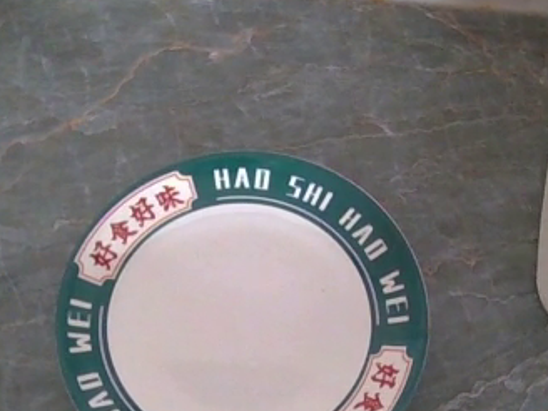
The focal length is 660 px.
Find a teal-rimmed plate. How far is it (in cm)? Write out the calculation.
Pixel: (244, 313)
Opposite edges: (57, 324), (426, 324)
Span in pixels = 426 - 57 = 369 px
Actual span: about 17.8 cm
Depth = focal length * actual span / span in pixels = 660 * 17.8 / 369 = 31.8 cm
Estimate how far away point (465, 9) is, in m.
0.428
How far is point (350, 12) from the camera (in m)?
0.422
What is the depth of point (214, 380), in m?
0.319
